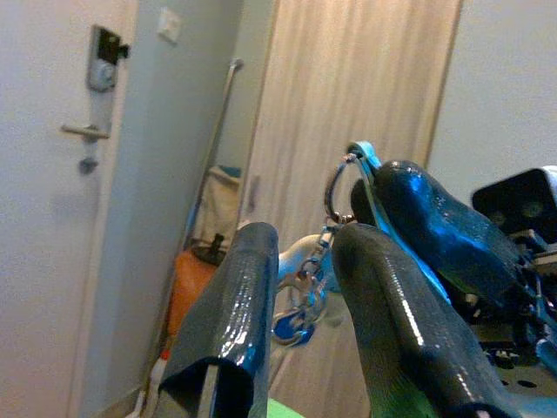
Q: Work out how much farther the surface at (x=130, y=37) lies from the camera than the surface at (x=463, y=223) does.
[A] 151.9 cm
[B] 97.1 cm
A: B
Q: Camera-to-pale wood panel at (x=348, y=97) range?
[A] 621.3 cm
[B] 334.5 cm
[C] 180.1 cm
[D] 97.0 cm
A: D
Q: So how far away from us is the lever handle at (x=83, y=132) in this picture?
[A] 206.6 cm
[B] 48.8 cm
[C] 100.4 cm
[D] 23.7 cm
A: C
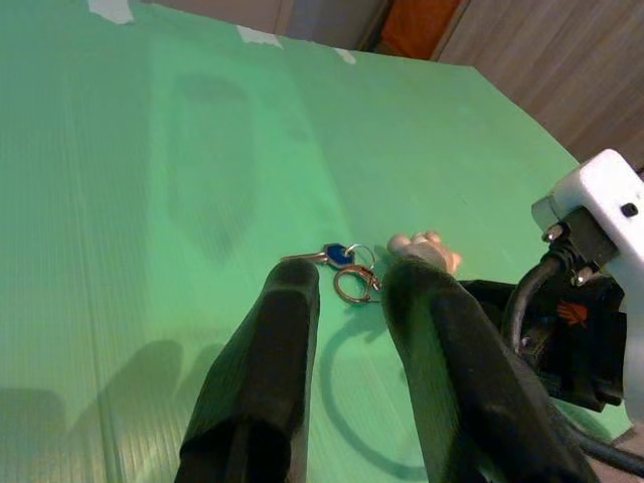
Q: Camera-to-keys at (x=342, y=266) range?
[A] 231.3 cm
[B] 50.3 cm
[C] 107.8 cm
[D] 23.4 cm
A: D
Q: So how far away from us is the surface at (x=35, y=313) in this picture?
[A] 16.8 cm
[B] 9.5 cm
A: A
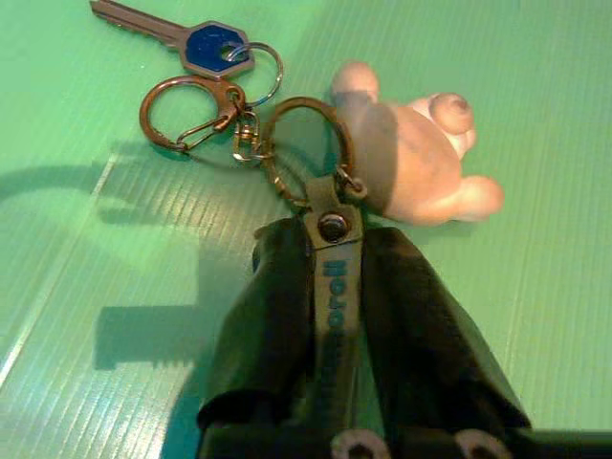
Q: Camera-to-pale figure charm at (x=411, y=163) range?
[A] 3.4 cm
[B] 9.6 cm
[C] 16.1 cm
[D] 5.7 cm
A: B
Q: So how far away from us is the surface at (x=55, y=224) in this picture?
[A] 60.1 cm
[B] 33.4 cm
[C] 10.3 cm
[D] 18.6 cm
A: C
